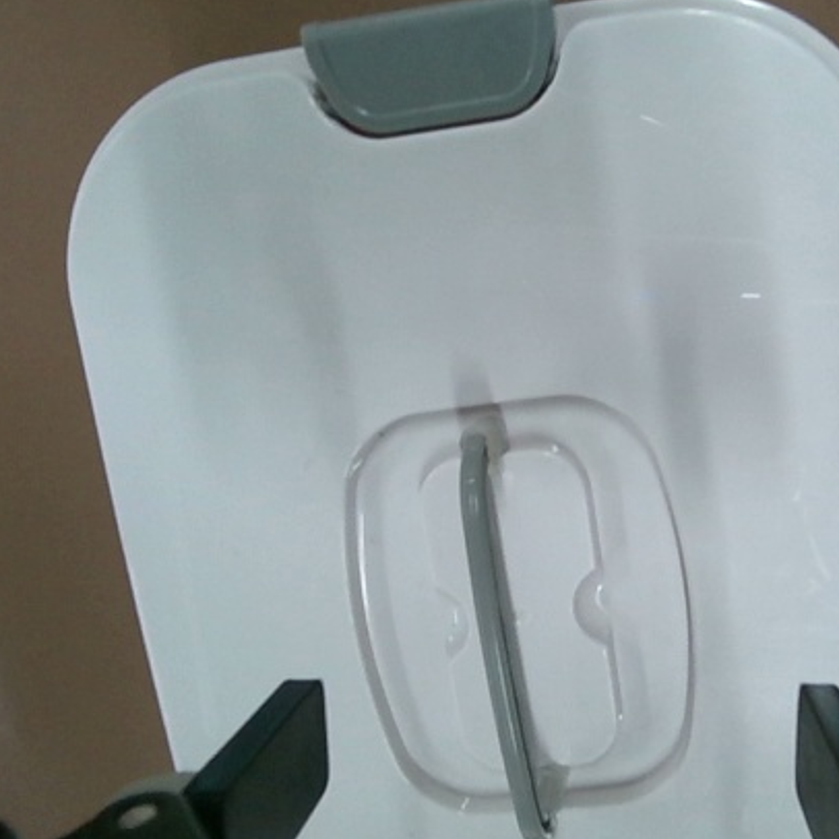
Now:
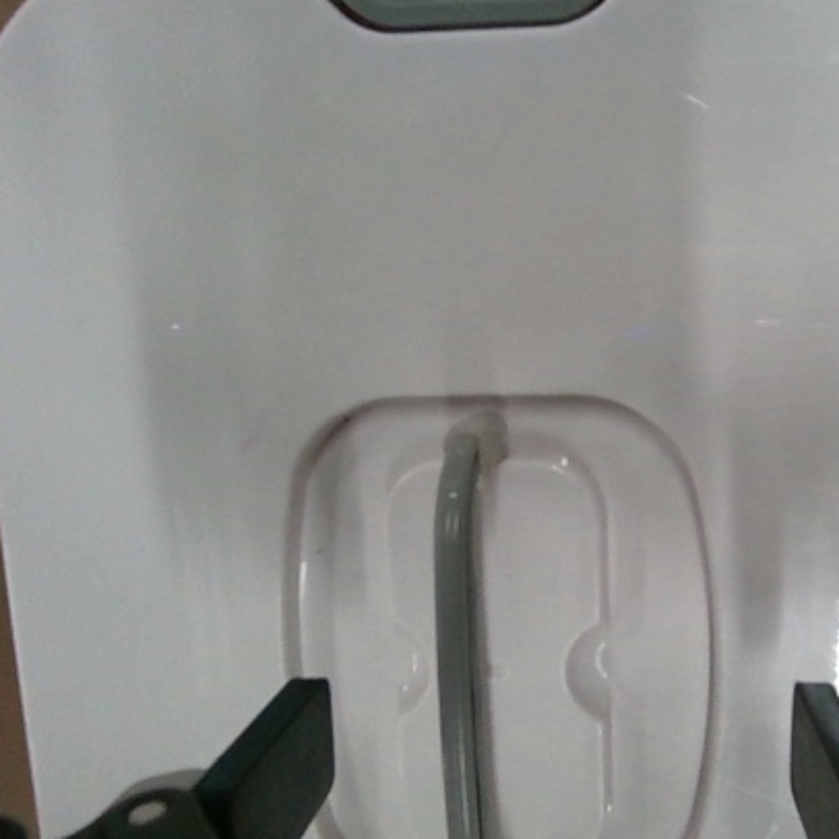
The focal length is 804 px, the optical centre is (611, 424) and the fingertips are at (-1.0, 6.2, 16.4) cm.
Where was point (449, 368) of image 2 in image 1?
[455, 387]
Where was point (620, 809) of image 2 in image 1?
[629, 714]
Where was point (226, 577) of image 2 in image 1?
[300, 570]
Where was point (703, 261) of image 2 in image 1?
[638, 285]
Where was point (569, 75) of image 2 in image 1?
[521, 155]
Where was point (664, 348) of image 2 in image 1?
[617, 354]
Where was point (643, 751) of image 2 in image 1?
[642, 666]
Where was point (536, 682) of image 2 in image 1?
[552, 621]
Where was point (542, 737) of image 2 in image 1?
[561, 664]
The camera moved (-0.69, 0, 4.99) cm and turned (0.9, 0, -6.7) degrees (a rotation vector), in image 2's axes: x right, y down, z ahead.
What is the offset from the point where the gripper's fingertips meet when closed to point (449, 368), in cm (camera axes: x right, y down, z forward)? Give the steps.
Same point in image 1: (455, 387)
Lens distortion: small, but the point shifts too little to triangulate reliably
Depth: about 16.6 cm
Right of the camera = (x - centre x) * depth / focal length = (449 - 611) * 16.6 / 804 = -3.3 cm
Down from the camera = (y - centre y) * depth / focal length = (368 - 424) * 16.6 / 804 = -1.2 cm
From the fingertips = (right, down, depth) - fingertips = (-3.3, -1.2, 16.6) - (-1.0, 6.2, 16.4) = (-2.3, -7.4, 0.2) cm
Would the fingertips close on that exact spot? no
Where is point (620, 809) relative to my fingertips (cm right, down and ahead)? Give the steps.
Same point in image 1: (629, 714)
Lens distortion: small
Corrected for the turn = (629, 714) rotated by (-0.9, 0, 6.7) degrees = (594, 728)
Disparity in y = 728 - 809 = -81 px
Pixels from centre = 728 - 424 = 304 px
Depth = (focal length * move down - pixels from centre * move ahead) / disparity = (804 * 0 - 304 * 4.99) / (-81) = (0 - 1516.96) / (-81) = -1516.96 / (-81) = 18.7 cm
Right of the camera = (x - centre x) * depth / focal length = (620 - 611) * 18.7 / 804 = 0.2 cm
Down from the camera = (y - centre y) * depth / focal length = (809 - 424) * 18.7 / 804 = 9.0 cm
From the fingertips = (right, down, depth) - fingertips = (0.2, 9.0, 18.7) - (-1.0, 6.2, 16.4) = (1.2, 2.8, 2.3) cm
Would the fingertips close on that exact spot? no
